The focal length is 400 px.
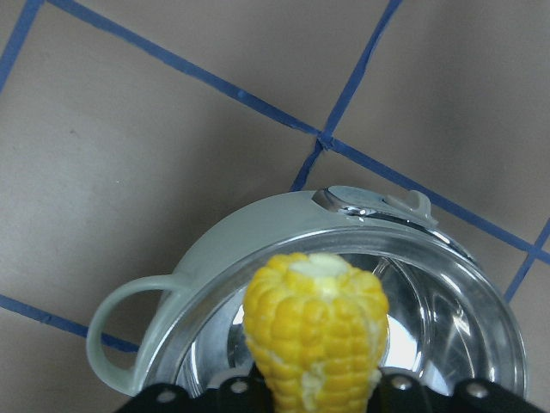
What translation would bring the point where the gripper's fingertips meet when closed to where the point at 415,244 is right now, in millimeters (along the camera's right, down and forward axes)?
(66, -37, 66)

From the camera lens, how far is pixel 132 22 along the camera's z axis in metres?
0.305

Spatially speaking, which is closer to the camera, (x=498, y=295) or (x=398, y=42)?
(x=498, y=295)

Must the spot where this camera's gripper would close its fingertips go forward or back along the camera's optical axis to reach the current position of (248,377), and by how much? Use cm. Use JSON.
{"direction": "back", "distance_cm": 4.3}

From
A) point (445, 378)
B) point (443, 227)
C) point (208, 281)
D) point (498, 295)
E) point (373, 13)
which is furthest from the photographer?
point (443, 227)

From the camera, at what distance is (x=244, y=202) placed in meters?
0.340

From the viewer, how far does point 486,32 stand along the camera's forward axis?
1.135 ft

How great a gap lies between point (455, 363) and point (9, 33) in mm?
407

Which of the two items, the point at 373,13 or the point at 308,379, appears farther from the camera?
the point at 373,13

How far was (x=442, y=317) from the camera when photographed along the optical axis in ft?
0.946

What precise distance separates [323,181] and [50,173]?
0.729ft

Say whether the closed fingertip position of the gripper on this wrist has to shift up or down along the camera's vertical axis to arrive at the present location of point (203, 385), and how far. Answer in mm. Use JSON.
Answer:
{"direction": "down", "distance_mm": 75}

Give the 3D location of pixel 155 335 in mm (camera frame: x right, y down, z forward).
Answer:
(-68, 70, 221)

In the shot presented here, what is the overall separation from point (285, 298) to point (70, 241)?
0.896 ft

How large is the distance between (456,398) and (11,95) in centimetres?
34.6

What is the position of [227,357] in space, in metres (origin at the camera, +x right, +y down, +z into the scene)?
(-0.040, 0.118, 0.316)

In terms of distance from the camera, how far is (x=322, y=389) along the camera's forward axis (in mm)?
109

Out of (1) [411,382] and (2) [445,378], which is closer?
(1) [411,382]

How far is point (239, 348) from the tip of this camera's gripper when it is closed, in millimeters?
171

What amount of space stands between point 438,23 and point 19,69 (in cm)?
33.9

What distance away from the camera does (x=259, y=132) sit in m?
0.332

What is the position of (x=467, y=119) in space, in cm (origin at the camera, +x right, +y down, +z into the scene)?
(17.1, -8.0, 35.7)

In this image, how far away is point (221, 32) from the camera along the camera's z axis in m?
0.315

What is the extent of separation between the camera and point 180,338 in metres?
0.217

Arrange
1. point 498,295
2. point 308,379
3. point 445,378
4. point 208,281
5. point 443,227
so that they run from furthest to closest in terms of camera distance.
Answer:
point 443,227
point 445,378
point 498,295
point 208,281
point 308,379

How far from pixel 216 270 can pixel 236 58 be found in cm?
18.7

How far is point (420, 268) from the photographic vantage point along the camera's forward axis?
9.47 inches
